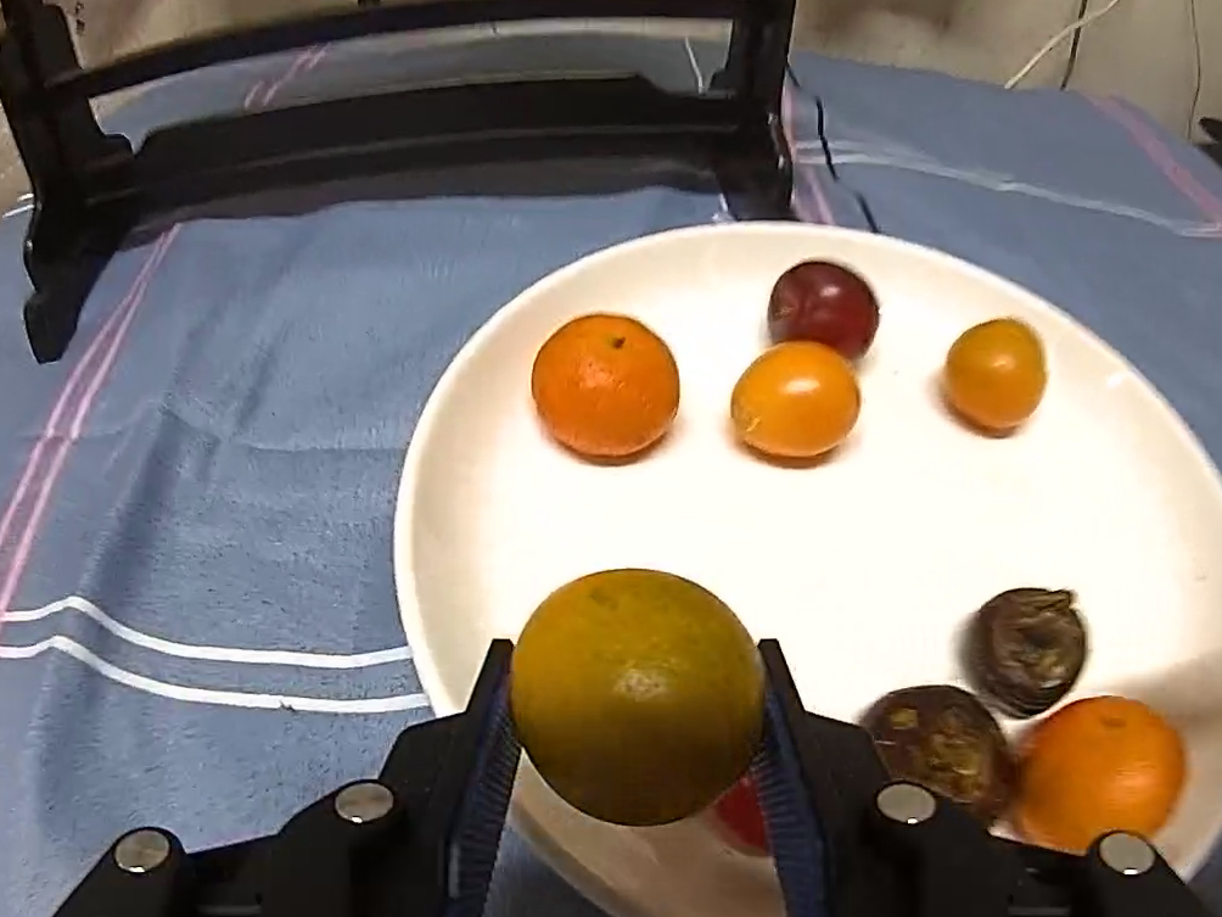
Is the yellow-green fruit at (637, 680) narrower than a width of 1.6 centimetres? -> no
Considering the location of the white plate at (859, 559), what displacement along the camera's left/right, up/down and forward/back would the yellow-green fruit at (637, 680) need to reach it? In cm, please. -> 6.5 centimetres right, 0.2 centimetres up and 11.7 centimetres forward
